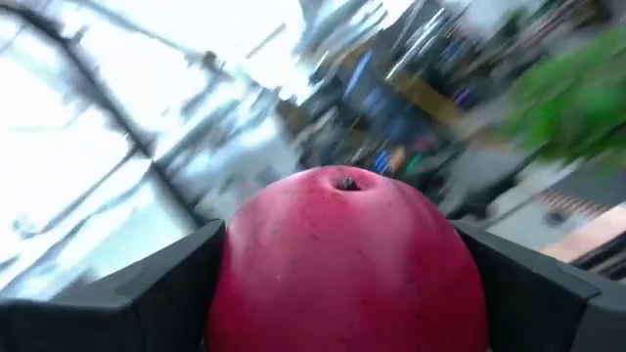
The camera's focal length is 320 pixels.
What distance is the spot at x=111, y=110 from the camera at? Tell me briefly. 63.4 centimeters, roughly.
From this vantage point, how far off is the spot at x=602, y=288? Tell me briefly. Depth: 6.1 centimeters.
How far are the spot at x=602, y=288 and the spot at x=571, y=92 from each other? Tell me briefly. 44.0 centimeters or so.
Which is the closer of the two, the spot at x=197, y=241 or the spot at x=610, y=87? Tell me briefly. The spot at x=197, y=241, it seems.
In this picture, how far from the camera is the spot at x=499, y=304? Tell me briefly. Close to 8.2 centimeters.
